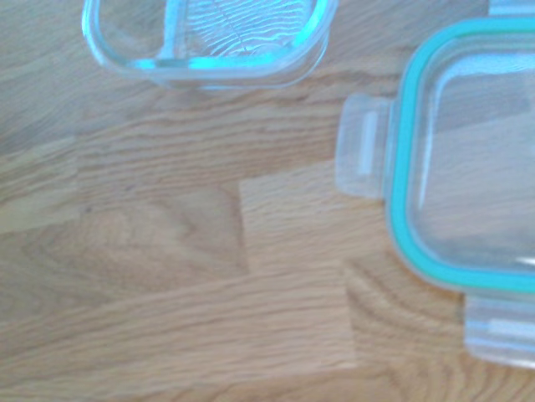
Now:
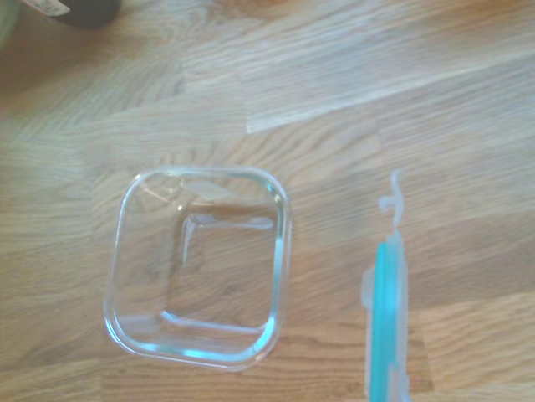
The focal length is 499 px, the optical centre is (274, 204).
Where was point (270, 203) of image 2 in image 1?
out of view
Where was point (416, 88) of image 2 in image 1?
out of view
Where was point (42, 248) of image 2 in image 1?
[1, 17]
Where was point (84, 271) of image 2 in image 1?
[53, 35]
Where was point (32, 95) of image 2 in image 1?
out of view
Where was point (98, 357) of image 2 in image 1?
[73, 134]
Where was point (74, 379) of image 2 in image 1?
[43, 165]
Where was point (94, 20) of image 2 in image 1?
out of view
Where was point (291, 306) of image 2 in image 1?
[331, 38]
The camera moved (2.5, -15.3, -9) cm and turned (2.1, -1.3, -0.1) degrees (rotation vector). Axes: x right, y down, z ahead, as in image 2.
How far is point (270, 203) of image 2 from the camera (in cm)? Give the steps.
In image 1: out of view, so can't triangulate
Depth by eye ≈ 38.1 cm
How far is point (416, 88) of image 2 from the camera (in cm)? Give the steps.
In image 1: out of view, so can't triangulate
Depth by eye ≈ 36.5 cm
